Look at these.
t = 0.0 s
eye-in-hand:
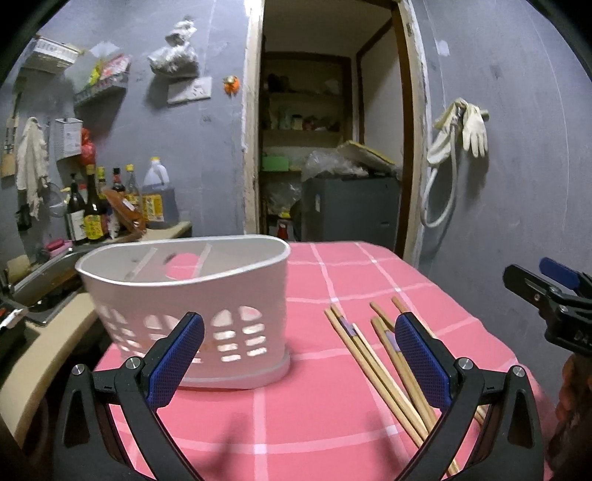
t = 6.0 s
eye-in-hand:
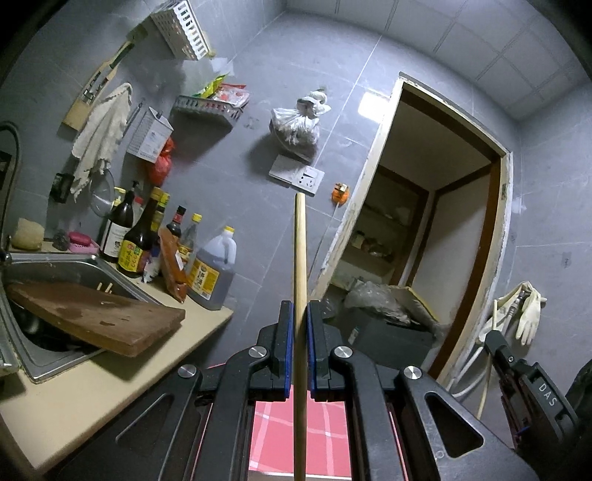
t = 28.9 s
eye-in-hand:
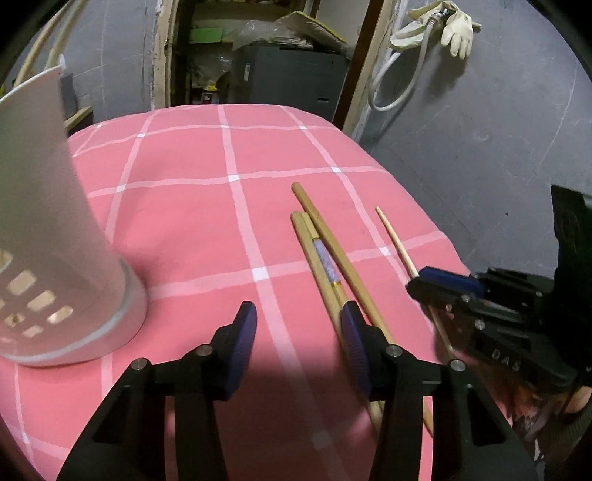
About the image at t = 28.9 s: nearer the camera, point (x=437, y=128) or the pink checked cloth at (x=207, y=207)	pink checked cloth at (x=207, y=207)
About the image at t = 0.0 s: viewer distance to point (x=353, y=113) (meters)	1.760
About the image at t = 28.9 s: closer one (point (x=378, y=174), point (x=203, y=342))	point (x=203, y=342)
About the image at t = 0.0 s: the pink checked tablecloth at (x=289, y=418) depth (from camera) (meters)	0.152
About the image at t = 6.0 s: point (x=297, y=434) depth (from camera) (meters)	0.088
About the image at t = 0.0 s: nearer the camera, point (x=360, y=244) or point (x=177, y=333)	point (x=177, y=333)
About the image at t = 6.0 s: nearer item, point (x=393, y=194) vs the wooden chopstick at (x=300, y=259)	wooden chopstick at (x=300, y=259)
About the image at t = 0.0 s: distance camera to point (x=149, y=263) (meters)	0.171
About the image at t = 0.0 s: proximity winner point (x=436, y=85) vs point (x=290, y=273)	point (x=290, y=273)
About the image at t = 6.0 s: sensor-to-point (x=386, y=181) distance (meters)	2.046
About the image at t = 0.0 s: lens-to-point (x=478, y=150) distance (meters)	0.540
